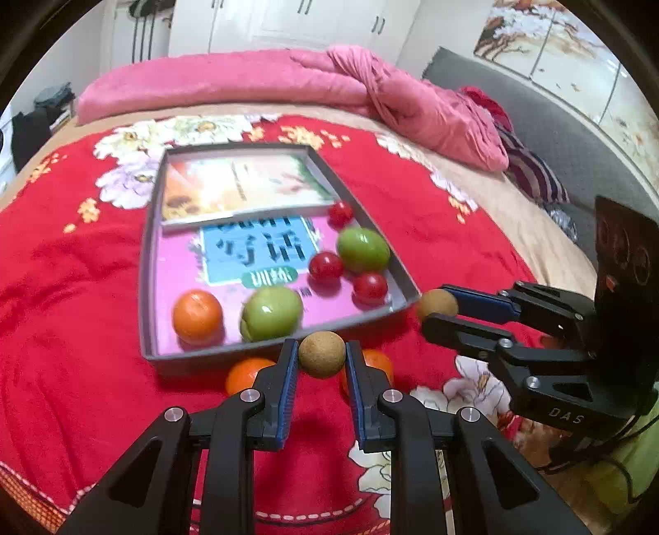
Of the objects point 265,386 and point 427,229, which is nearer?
point 265,386

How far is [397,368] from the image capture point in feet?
0.671

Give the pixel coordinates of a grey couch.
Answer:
(577,140)

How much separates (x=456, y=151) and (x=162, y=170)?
76.9 cm

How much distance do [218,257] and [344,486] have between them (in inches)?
8.56

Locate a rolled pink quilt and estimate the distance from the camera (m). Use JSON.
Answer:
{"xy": [288, 82], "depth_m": 0.549}

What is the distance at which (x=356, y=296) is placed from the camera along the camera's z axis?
0.223 meters

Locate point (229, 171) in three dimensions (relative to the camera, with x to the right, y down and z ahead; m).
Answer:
(-0.125, -0.145, 0.296)

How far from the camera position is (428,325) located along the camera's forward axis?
0.135 m

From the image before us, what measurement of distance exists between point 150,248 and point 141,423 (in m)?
0.147

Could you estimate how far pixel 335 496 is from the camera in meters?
0.131

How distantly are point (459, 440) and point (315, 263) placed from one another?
0.178 meters

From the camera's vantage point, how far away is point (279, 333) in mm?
163

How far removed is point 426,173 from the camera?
1.457 feet

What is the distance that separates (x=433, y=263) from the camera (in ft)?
0.966

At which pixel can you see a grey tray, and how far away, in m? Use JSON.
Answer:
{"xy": [149, 288], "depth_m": 0.168}

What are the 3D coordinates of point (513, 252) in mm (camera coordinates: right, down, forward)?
(333, -52, 356)

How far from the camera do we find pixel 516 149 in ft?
2.695

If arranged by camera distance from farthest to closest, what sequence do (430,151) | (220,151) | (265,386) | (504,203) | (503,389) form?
1. (430,151)
2. (504,203)
3. (220,151)
4. (503,389)
5. (265,386)

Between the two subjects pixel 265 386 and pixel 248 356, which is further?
pixel 248 356

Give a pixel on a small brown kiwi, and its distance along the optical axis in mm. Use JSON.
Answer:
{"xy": [321, 354], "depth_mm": 105}
